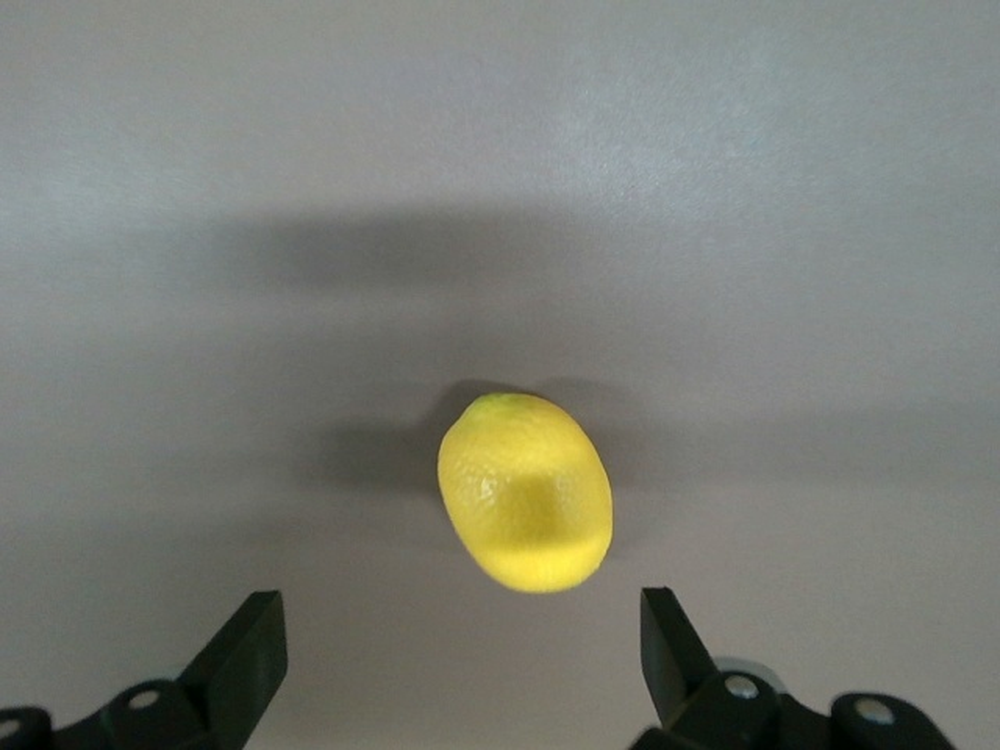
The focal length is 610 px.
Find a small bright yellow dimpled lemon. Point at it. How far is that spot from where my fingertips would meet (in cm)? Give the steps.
Where the fingertips would meet: pixel (464, 597), depth: about 16.4 cm
Small bright yellow dimpled lemon: pixel (522, 477), depth: about 22.2 cm
Ahead = object depth - fingertip depth = 22.2 - 16.4 = 5.8 cm
Right of the fingertips: about 1.8 cm
Down from the fingertips: about -2.3 cm
Total distance = sqrt(ahead^2 + right^2 + down^2) = sqrt(5.8^2 + 1.8^2 + (-2.3)^2) = 6.5 cm
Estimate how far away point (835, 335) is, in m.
0.25
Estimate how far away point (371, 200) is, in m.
0.25
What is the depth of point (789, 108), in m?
0.23
